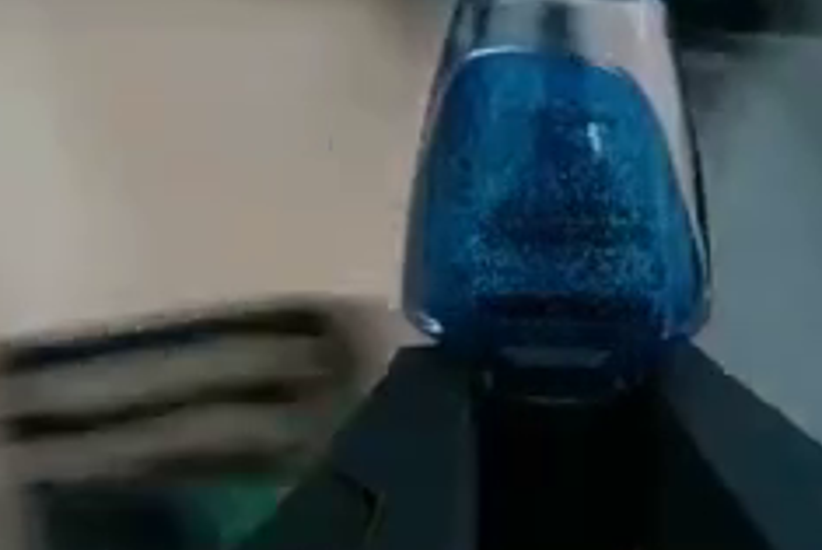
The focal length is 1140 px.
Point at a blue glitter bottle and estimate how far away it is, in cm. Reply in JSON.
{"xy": [557, 239], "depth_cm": 8.8}
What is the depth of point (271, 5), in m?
0.555
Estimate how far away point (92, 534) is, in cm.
29.2
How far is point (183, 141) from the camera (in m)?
0.447
